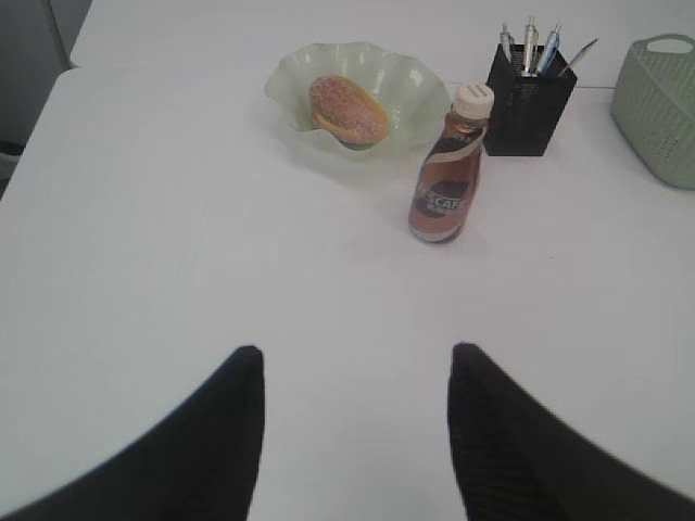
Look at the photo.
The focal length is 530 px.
measured depth of point 545,380 - 18.0 in
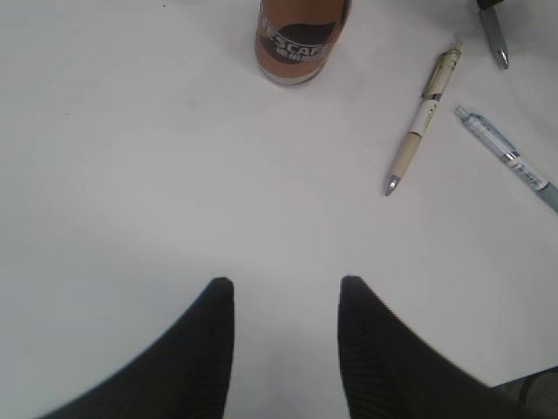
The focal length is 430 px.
measured depth of point 540,381 - 13.4 in
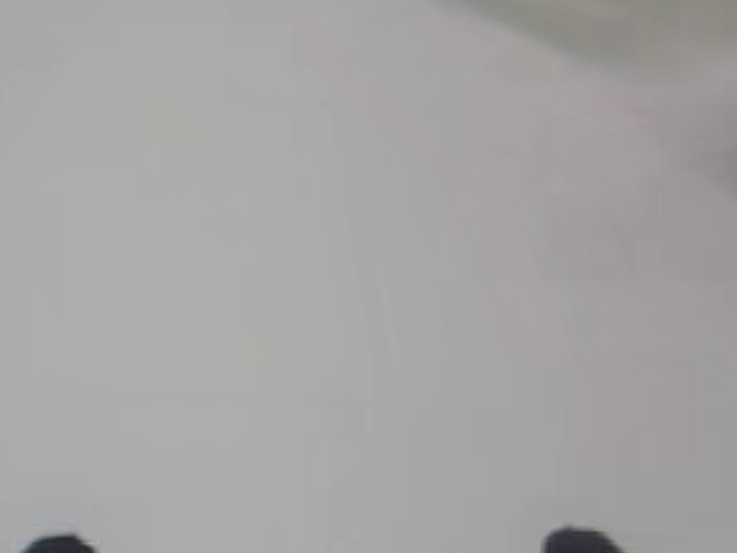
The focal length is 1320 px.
measured depth of point 678,254 - 18.3 in
